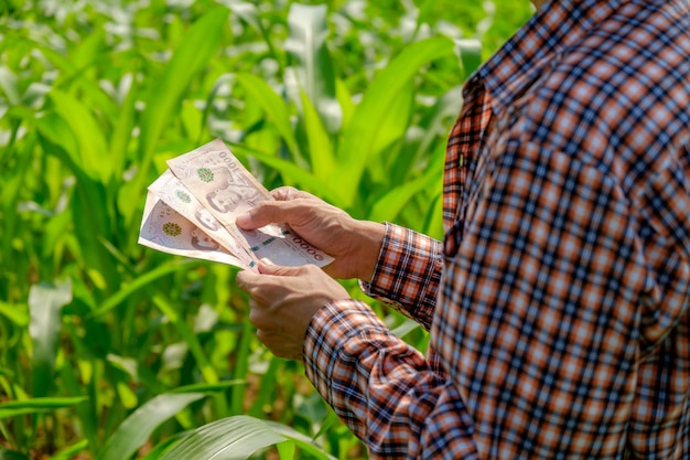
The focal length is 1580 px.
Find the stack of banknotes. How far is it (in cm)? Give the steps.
Pixel: (214, 212)
Edge pixels: (152, 183), (329, 263)
Apparent size = sqrt((329 - 152)**2 + (263 - 183)**2) = 194 px
Real size ~ 18.4 cm
Depth = focal length * real size / apparent size = 1580 * 18.4 / 194 = 149.9 cm
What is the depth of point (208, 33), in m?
2.055
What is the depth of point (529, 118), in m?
1.162
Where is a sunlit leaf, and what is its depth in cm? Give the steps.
Pixel: (381, 108)
Edge pixels: (342, 196), (434, 38)
Apparent size = sqrt((434 - 342)**2 + (196 - 38)**2) = 183 px
Real size ~ 23.2 cm
Depth = focal length * real size / apparent size = 1580 * 23.2 / 183 = 200.3 cm
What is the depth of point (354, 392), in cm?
129.2
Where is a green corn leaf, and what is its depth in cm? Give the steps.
Pixel: (174, 87)
Edge pixels: (121, 200), (216, 8)
Apparent size = sqrt((216 - 121)**2 + (200 - 8)**2) = 214 px
Real size ~ 27.6 cm
Depth = focal length * real size / apparent size = 1580 * 27.6 / 214 = 203.8 cm
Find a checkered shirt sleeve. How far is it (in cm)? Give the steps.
Pixel: (408, 274)
Edge pixels: (402, 227), (426, 329)
Apparent size = sqrt((426 - 402)**2 + (329 - 227)**2) = 105 px
Real size ~ 10.0 cm
Depth = focal length * real size / apparent size = 1580 * 10.0 / 105 = 150.5 cm
